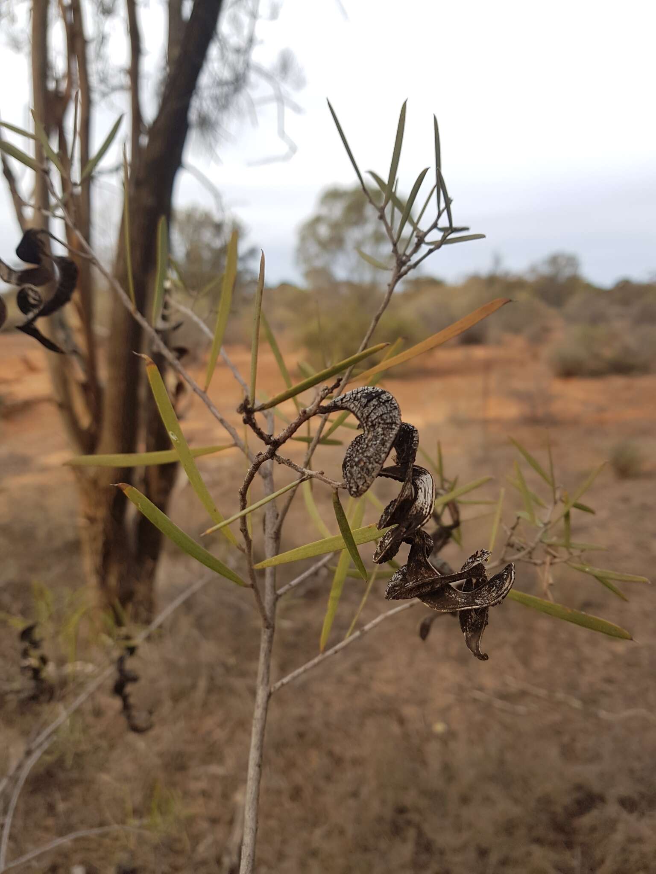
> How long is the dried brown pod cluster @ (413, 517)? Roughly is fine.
~10 centimetres.
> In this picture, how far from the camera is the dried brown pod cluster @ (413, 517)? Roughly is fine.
~22 centimetres.
